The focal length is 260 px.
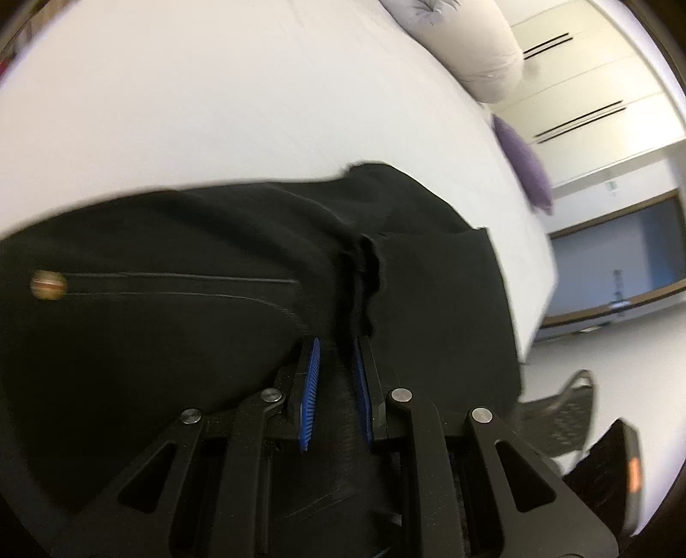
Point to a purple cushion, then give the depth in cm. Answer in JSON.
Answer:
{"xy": [522, 171], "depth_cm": 75.2}

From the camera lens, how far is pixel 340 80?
245 millimetres

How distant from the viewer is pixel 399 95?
33.3 centimetres

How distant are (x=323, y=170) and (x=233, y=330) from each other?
0.463 ft

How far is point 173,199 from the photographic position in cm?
11.1

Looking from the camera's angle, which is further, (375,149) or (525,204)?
(525,204)

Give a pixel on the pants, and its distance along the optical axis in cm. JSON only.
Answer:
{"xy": [171, 343], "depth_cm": 9.1}

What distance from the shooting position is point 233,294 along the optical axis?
0.11 m

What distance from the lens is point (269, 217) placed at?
0.438 ft

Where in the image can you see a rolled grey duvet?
(471,51)

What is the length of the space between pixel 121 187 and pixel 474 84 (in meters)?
1.06

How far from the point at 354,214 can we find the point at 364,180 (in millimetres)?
40

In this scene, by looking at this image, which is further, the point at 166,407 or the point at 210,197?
the point at 210,197

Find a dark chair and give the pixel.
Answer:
[565,412]

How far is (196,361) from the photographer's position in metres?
0.10

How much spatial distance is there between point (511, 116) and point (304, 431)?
291.8 cm

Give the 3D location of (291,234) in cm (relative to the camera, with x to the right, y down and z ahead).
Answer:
(-2.4, -2.3, 13.6)

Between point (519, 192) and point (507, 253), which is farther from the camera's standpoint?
point (519, 192)

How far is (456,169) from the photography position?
38.9 centimetres

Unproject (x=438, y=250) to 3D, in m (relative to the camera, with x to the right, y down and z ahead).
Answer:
(0.083, -0.024, 0.206)

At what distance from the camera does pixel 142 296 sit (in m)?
0.09
